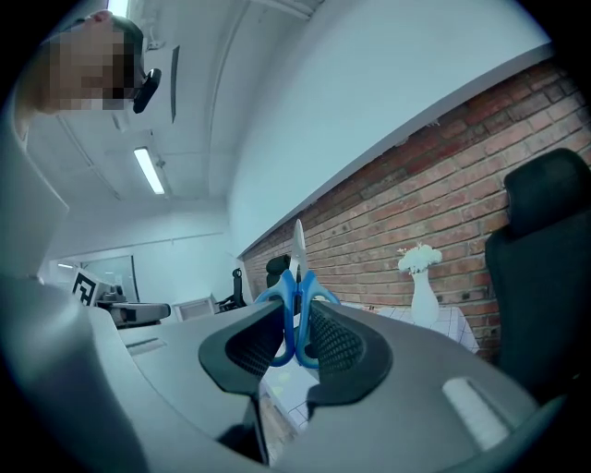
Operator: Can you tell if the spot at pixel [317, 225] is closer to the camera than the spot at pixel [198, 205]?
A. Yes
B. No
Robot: A
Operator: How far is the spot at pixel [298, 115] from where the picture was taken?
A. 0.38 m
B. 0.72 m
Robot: B
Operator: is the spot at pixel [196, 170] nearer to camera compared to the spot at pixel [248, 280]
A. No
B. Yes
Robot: B
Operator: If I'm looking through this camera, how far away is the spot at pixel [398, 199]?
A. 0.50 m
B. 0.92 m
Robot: A
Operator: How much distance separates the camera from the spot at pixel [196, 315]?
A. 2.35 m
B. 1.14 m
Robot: A
